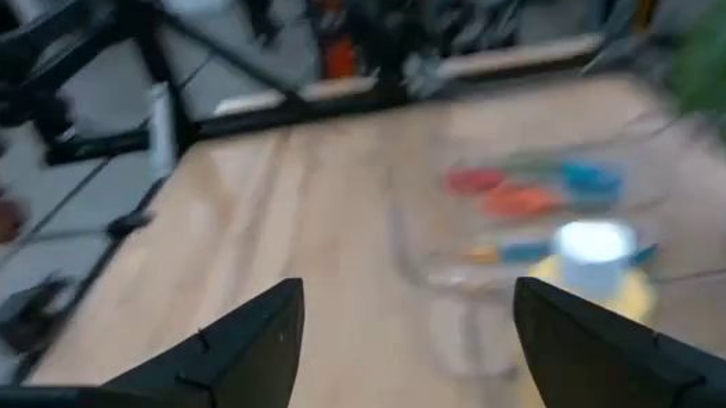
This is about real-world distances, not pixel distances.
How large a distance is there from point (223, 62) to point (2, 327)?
1.538 ft

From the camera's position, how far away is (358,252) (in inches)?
18.12

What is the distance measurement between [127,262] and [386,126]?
403 millimetres

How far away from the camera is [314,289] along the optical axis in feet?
1.396

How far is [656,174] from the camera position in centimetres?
47.3

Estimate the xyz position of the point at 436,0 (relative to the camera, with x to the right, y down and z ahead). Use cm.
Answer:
(8.8, -24.4, 54.3)

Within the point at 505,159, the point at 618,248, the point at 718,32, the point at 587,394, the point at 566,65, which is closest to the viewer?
the point at 587,394

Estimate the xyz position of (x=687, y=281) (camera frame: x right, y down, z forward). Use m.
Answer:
(0.260, 0.062, 0.353)

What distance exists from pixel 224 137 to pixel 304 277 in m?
0.421

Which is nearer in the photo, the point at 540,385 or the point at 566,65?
the point at 540,385

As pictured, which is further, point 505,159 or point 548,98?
point 548,98

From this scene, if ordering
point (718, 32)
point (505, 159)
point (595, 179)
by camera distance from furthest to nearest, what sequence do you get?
point (505, 159), point (595, 179), point (718, 32)

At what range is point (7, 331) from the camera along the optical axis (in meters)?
0.389

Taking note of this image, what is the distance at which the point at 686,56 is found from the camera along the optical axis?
1.135ft

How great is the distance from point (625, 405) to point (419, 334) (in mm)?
304

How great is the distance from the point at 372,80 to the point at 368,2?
0.743 feet

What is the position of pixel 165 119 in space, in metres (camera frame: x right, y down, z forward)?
(-0.313, -0.133, 0.711)

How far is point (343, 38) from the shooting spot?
1.749 ft

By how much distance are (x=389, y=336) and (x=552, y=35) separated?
3.417 m

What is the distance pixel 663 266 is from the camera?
37.1 centimetres

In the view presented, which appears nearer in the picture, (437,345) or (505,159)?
(437,345)

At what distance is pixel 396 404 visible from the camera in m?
0.313

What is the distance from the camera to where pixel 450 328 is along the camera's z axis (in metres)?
0.360
